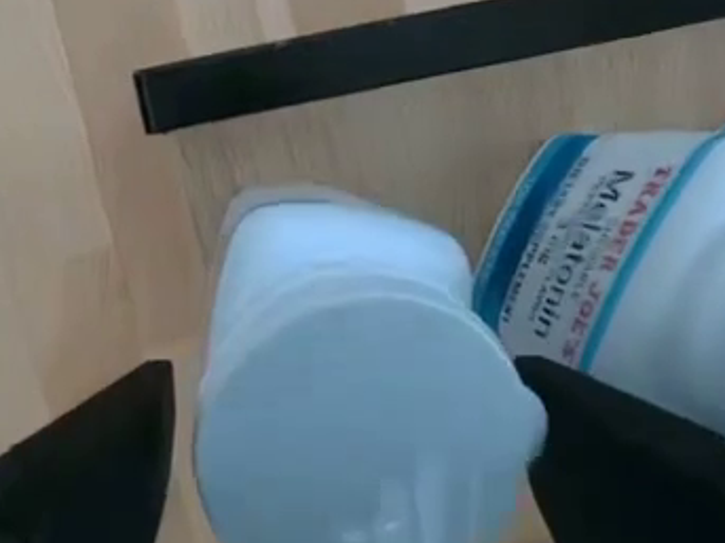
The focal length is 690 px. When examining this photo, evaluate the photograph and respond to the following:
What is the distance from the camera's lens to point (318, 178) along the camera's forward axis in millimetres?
152

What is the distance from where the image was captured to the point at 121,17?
0.27 meters

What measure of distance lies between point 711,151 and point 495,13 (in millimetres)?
41

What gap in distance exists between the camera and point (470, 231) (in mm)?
160

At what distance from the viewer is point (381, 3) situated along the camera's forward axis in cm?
28.9

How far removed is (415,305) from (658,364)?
3.9 cm

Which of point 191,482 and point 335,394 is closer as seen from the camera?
point 335,394

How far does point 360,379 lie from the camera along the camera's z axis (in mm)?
79

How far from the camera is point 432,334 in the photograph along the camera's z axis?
3.15 inches

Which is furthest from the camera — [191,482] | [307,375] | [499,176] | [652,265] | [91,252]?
[191,482]

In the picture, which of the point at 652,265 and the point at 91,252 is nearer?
the point at 652,265

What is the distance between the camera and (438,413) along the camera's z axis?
8.2 centimetres

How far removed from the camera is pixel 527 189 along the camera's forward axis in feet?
0.50

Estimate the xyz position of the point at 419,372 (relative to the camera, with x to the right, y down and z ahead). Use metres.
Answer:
(0.006, 0.012, 0.080)

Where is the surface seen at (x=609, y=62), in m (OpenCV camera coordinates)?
(0.054, -0.046, 0.160)

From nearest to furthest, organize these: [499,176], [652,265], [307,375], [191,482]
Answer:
1. [307,375]
2. [652,265]
3. [499,176]
4. [191,482]

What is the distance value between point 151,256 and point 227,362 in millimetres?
227

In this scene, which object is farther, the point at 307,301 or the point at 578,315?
the point at 578,315

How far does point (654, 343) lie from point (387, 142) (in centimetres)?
7.5

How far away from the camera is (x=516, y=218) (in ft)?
0.48

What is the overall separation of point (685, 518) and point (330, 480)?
0.04m

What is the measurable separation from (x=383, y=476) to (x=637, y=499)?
2.8 centimetres

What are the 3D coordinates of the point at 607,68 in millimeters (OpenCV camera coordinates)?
(54, -45, 160)
